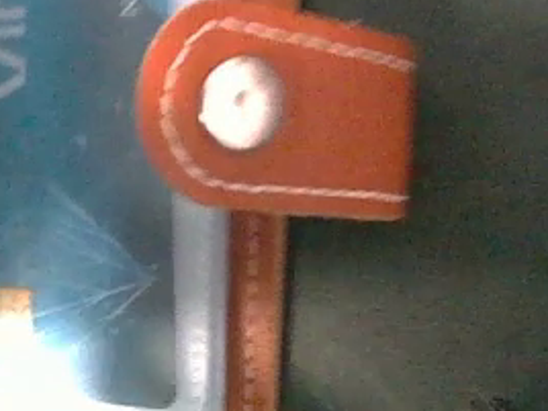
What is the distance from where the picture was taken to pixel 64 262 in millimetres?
111

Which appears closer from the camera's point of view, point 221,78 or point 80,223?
point 221,78

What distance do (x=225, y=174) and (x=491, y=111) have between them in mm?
41

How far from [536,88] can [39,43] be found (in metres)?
0.067

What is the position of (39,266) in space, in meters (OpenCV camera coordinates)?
(-0.033, 0.009, 0.112)

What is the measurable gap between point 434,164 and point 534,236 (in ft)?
0.050

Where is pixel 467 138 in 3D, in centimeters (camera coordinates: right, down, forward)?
(2.5, -0.9, 10.6)

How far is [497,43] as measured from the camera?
0.343 ft

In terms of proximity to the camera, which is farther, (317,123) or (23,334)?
(23,334)

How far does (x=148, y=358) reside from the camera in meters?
0.109

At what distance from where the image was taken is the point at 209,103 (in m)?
0.080

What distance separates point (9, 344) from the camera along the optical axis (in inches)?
4.48

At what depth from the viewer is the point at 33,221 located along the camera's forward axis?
0.112 metres

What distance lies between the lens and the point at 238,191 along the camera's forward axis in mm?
83

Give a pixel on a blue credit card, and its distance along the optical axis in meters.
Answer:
(37, 82), 0.110 meters

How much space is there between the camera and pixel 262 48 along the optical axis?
0.083 metres

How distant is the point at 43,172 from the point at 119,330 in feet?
0.080
